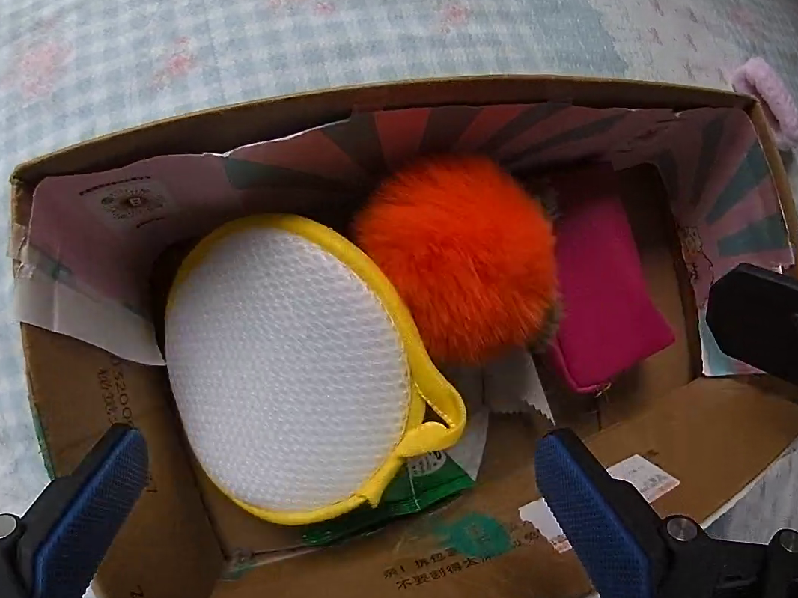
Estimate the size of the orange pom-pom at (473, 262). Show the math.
True size ≈ 7.1 cm
Endpoints: (410, 165), (526, 342)
Size in the image = √((526 − 410)² + (342 − 165)²) = 212 px
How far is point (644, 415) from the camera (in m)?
0.204
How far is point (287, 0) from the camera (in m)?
0.224
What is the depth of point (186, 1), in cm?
21.9
